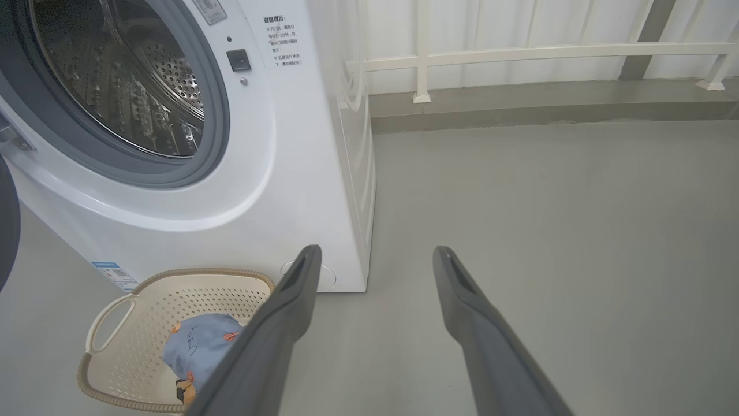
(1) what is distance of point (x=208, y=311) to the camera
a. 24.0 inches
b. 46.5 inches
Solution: a.
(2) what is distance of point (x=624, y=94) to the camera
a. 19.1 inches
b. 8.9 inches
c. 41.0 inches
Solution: c.
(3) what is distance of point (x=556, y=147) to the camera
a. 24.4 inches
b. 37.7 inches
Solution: b.
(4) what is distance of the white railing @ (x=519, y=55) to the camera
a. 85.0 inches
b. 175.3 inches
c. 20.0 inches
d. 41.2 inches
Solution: d.
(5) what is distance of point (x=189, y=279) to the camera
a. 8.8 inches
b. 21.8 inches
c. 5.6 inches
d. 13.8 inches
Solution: b.
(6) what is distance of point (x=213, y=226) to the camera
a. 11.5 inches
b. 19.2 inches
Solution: b.
